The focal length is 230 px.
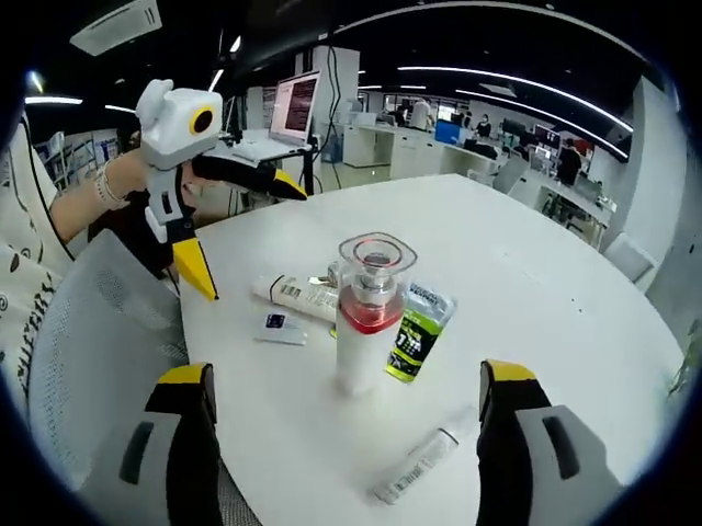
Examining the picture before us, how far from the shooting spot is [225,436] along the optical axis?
0.520 ft

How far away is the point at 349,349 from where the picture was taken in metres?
0.161

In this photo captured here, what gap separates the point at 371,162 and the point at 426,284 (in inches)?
142.96

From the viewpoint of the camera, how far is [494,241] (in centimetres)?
48.2

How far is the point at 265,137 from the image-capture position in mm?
777

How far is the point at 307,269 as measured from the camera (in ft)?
1.242

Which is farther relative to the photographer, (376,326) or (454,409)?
(454,409)

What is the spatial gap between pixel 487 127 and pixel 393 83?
7.881 ft

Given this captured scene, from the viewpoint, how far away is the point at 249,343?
0.842 feet

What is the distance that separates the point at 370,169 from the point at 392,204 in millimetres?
3213

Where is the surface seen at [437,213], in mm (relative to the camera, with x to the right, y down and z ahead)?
(241, -136, 585)

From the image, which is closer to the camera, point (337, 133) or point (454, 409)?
point (454, 409)

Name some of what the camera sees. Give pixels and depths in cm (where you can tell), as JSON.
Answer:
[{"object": "small white tube", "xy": [415, 466]}, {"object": "green sachet", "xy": [415, 334], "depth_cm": 27.6}, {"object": "pump bottle", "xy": [368, 312], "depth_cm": 13.9}]

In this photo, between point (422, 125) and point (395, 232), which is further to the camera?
point (422, 125)

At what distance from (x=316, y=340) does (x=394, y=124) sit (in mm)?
4305

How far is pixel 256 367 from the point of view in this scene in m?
0.232

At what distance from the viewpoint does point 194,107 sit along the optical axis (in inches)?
4.95

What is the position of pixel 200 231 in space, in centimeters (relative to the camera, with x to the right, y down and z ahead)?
(-35.1, -7.6, 47.0)
